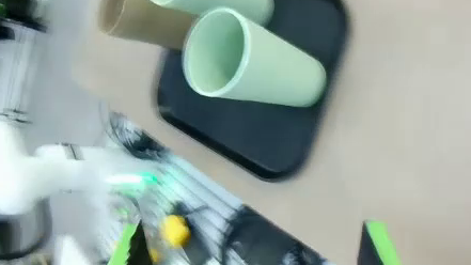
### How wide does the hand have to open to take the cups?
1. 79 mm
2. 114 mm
1.

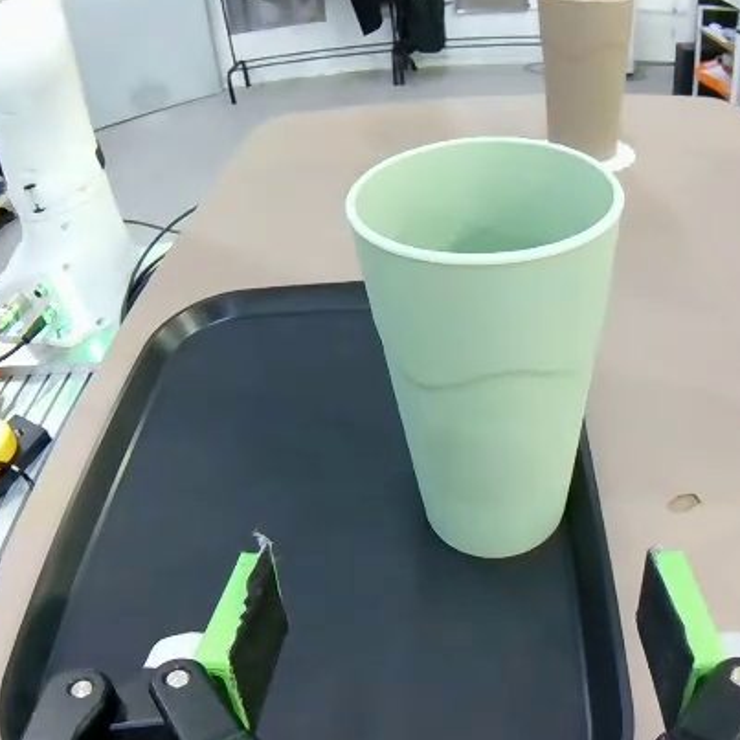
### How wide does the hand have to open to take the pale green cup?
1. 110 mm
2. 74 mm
2.

